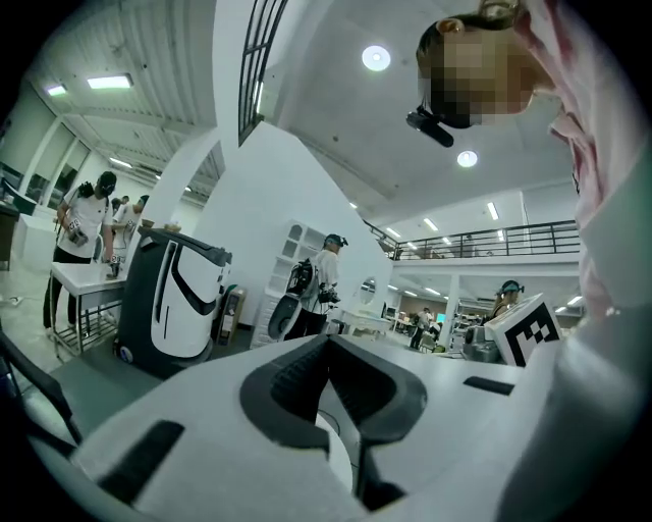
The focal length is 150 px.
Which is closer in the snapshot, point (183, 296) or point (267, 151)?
point (183, 296)

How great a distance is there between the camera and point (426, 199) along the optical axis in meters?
5.471

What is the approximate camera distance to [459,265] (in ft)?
11.390

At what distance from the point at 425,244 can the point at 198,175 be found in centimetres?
738.6

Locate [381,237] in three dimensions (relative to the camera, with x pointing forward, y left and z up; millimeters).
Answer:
(6480, -2429, 1001)

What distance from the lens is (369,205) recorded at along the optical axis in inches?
287.55

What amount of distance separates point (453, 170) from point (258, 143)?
224.87 inches

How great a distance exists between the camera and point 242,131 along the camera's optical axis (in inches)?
84.58

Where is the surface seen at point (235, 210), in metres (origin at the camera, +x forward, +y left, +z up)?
(2.090, 1.372, 0.752)

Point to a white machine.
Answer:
(178, 296)

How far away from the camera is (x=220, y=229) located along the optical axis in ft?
6.521

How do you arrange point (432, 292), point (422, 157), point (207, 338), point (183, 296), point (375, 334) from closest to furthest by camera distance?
point (183, 296) < point (207, 338) < point (375, 334) < point (422, 157) < point (432, 292)

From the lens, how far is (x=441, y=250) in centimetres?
482.1

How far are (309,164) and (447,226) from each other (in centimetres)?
670.7

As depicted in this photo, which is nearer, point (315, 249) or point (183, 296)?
point (183, 296)

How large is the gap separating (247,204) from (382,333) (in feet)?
11.372

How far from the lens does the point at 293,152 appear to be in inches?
99.74

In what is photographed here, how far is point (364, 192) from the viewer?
258.95 inches
